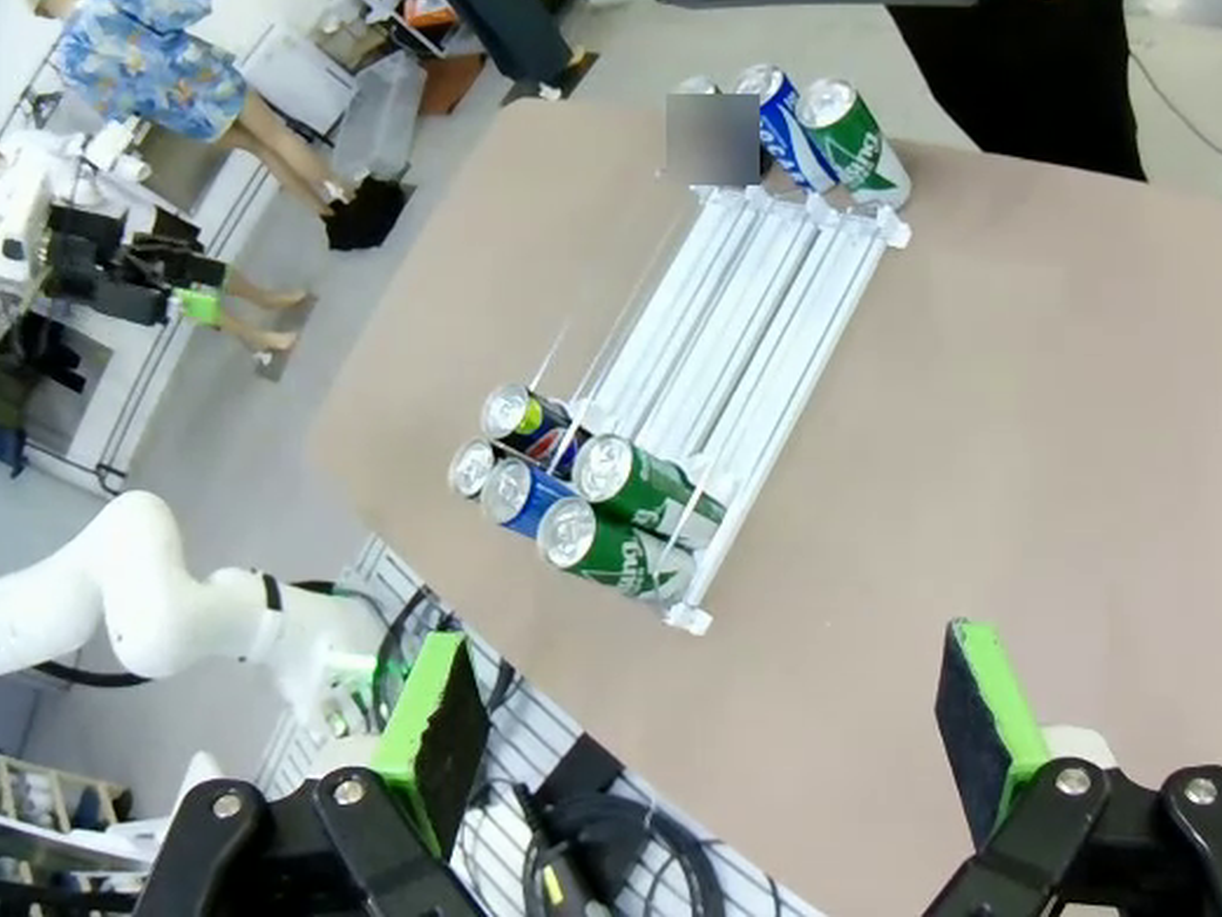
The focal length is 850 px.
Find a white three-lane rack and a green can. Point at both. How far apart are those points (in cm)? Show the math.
White three-lane rack: at (704, 376), depth: about 75.4 cm
Green can: at (833, 113), depth: about 63.4 cm
Gap across the image: about 22.7 cm
Depth gap = 75.4 - 63.4 = 12.0 cm
Total distance = sqrt(gap across the image^2 + depth gap^2) = sqrt(22.7^2 + 12.0^2) = 25.7 cm
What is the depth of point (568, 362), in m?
0.87
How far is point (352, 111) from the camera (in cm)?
312.9
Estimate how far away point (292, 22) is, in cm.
347.1
